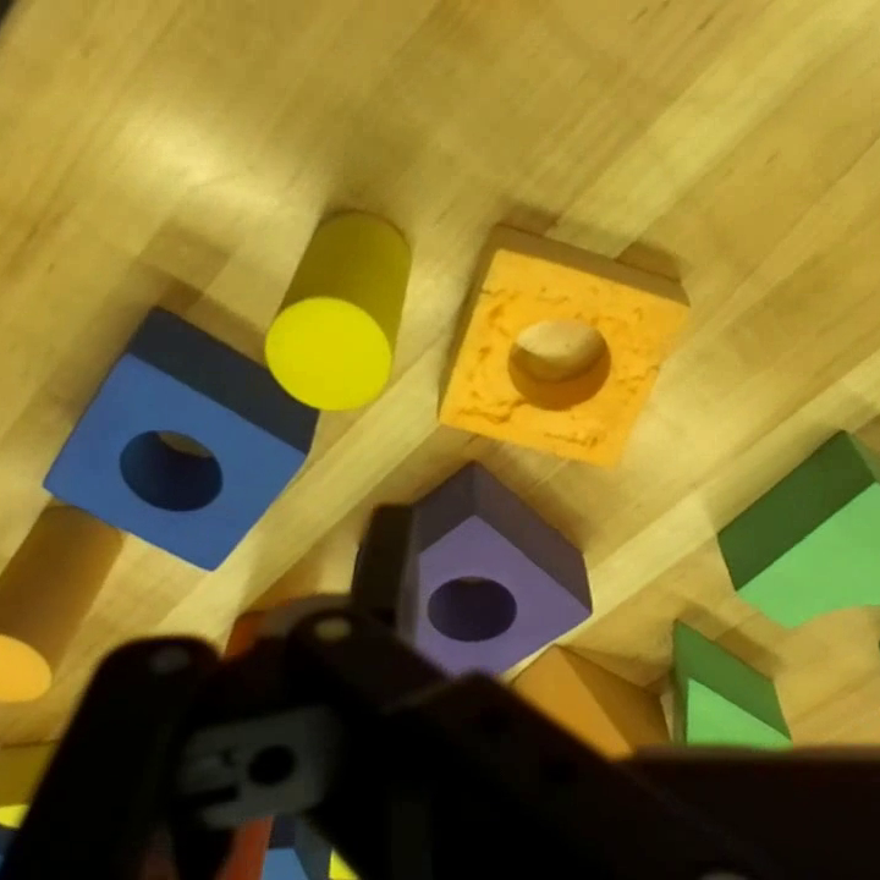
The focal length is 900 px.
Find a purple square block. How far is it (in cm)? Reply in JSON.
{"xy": [539, 599], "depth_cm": 37.4}
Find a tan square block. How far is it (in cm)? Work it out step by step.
Location: (632, 358)
Opposite edges: (532, 448), (594, 257)
Size in the image = sqrt((594 - 532)^2 + (448 - 257)^2) = 201 px
Actual size: about 7.7 cm
Depth = focal length * actual size / size in the image = 900 * 7.7 / 201 = 34.5 cm
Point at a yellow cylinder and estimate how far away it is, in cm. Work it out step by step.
Location: (340, 315)
Opposite edges: (288, 285), (397, 335)
Size in the image = sqrt((397 - 288)^2 + (335 - 285)^2) = 120 px
Actual size: about 3.6 cm
Depth = focal length * actual size / size in the image = 900 * 3.6 / 120 = 27.0 cm
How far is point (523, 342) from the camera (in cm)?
34.6
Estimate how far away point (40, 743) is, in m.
0.478
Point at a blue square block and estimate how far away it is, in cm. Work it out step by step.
Location: (253, 477)
Opposite edges: (134, 536), (241, 355)
Size in the image = sqrt((241 - 134)^2 + (536 - 355)^2) = 210 px
Actual size: about 8.3 cm
Depth = focal length * actual size / size in the image = 900 * 8.3 / 210 = 35.6 cm
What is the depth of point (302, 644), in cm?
11.0
